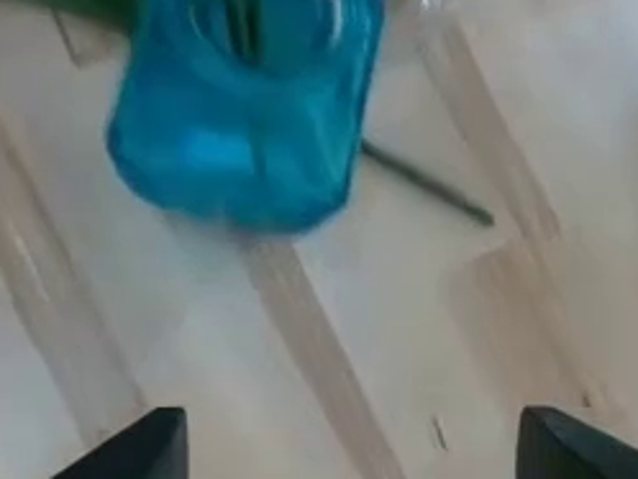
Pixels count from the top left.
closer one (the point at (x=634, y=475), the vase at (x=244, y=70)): the point at (x=634, y=475)
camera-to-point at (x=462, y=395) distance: 311 millimeters
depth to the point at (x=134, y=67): 223 millimeters
